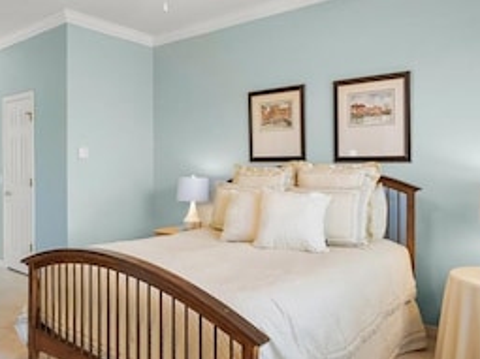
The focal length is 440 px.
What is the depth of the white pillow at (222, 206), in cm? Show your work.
Edges: (229, 181), (212, 229)
Real size ≈ 42.4 cm
Size in the image = √((229 - 212)² + (229 - 181)²) = 51 px
Distance = focal length · real size / size in the image = 440 · 42.4 / 51 = 365.8 cm
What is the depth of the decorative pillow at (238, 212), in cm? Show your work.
Edges: (245, 188), (237, 242)
Real size ≈ 39.5 cm
Size in the image = √((245 - 237)² + (242 - 188)²) = 55 px
Distance = focal length · real size / size in the image = 440 · 39.5 / 55 = 316.0 cm
